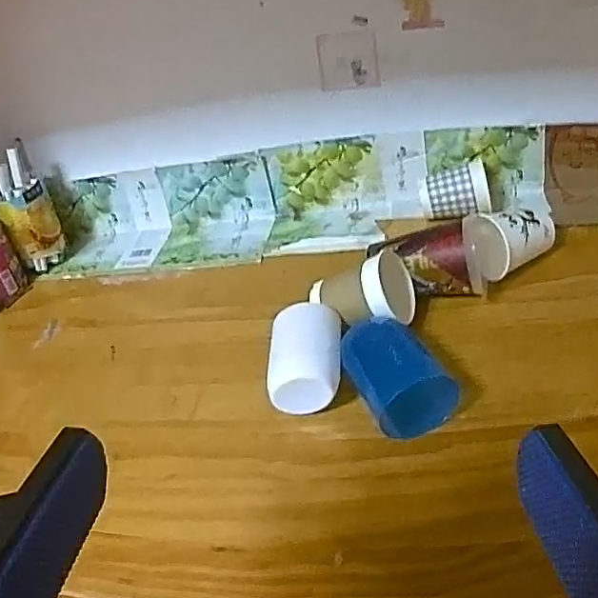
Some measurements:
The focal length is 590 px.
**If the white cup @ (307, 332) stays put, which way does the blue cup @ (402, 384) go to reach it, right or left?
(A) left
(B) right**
(A) left

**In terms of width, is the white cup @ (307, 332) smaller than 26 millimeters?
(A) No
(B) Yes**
(A) No

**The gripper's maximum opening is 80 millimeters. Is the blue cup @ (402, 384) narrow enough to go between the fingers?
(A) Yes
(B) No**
(A) Yes

